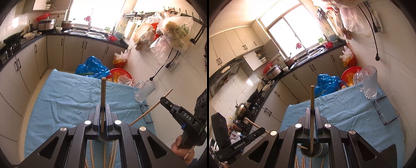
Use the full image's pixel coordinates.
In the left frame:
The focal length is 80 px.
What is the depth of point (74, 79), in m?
0.467
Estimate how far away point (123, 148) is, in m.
0.044
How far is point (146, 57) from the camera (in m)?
0.757
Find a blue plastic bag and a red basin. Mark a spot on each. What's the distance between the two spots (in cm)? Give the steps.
Blue plastic bag: at (93, 68), depth ≈ 81.5 cm
Red basin: at (121, 72), depth ≈ 94.3 cm
Difference across the image ≈ 32.8 cm
Depth difference = 94.3 - 81.5 = 12.8 cm
Distance = √(difference across the image² + depth difference²) = √(32.8² + 12.8²) = 35.2 cm
